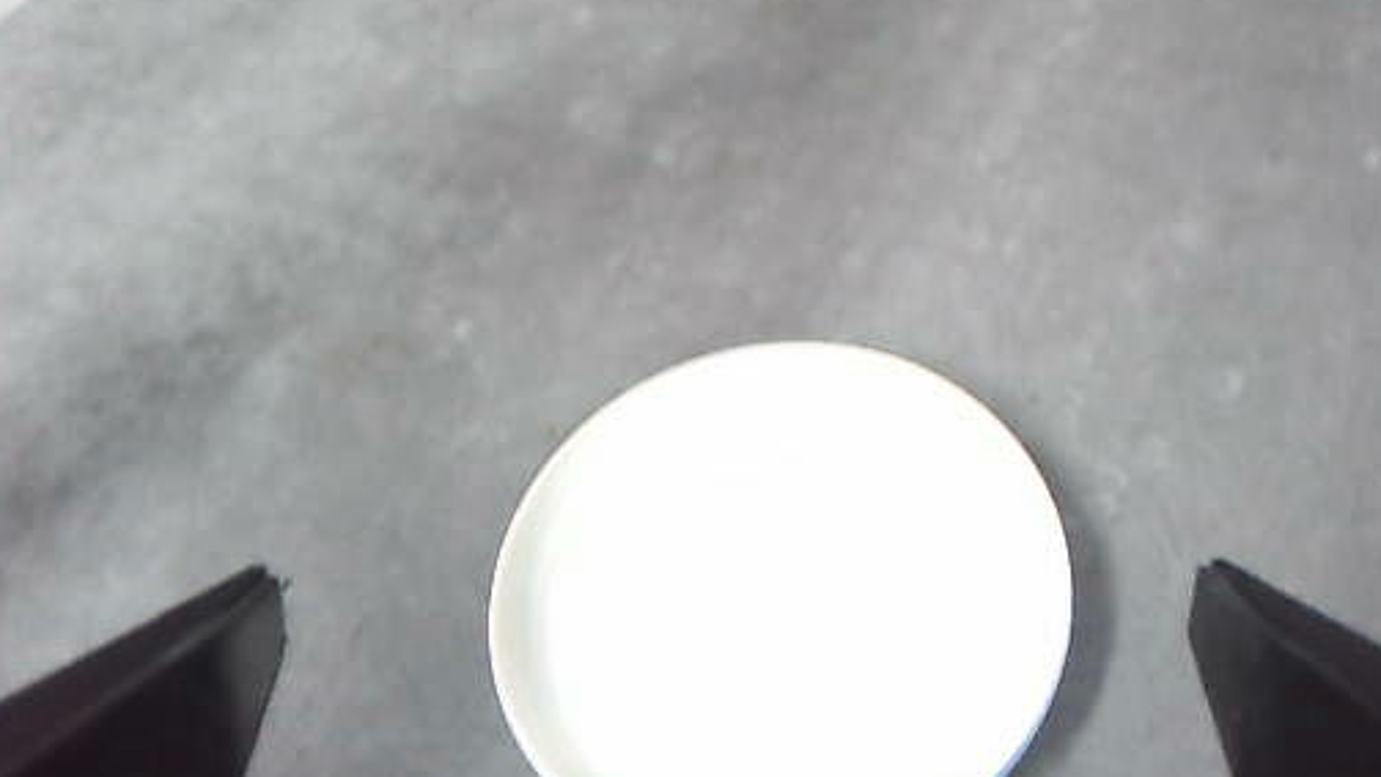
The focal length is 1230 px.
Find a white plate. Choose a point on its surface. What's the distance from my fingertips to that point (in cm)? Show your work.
Where the fingertips would meet: pixel (745, 604), depth ≈ 12.3 cm
White plate: pixel (783, 597), depth ≈ 45.7 cm
Ahead = object depth − fingertip depth = 45.7 − 12.3 = 33.4 cm
Right of the fingertips ≈ 1.7 cm
Down from the fingertips ≈ 7.8 cm
Total distance = √(ahead² + right² + down²) = √(33.4² + 1.7² + 7.8²) = 34.3 cm
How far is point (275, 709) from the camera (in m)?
0.469
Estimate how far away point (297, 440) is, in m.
0.548
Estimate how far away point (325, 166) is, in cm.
66.5
